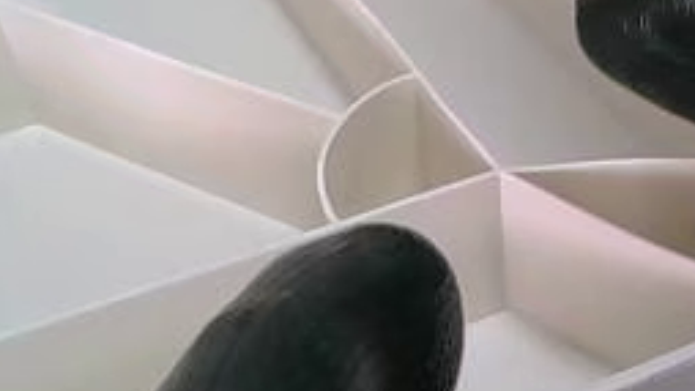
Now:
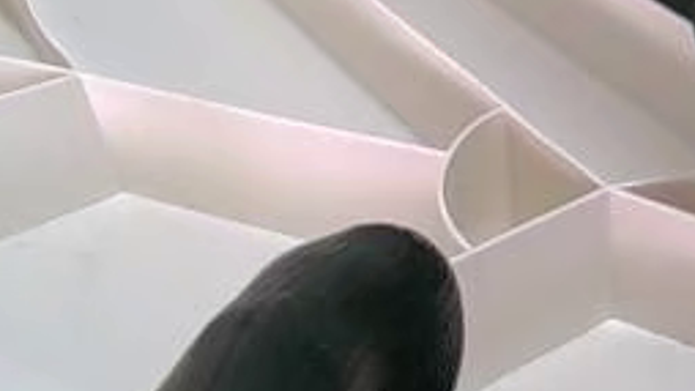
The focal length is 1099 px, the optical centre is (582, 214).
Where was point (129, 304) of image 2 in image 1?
[10, 240]
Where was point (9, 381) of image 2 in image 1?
out of view
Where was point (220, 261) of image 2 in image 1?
[113, 204]
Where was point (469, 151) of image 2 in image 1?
[369, 116]
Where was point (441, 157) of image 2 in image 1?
[336, 119]
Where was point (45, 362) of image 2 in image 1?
out of view
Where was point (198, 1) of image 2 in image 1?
out of view
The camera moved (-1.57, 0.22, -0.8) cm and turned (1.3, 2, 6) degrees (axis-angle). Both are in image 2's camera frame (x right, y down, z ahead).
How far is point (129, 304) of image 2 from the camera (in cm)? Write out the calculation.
Same point in image 1: (10, 240)
Lens distortion: small
With the camera's turn undone = (10, 240) rotated by (-1.3, -2, -6) degrees = (-33, 329)
Shift in x = -33 - 129 = -162 px
Pixels from centre = -33 - 582 = -615 px
Depth = (focal length * move right - pixels from centre * move ahead) / shift = (1099 * (-1.57) - (-615) * (-0.8)) / (-162) = (-1725.43 - 492) / (-162) = -2217.43 / (-162) = 13.7 cm
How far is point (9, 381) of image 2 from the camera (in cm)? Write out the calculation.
Same point in image 1: out of view, so can't triangulate
Estimated depth ~ 12.5 cm
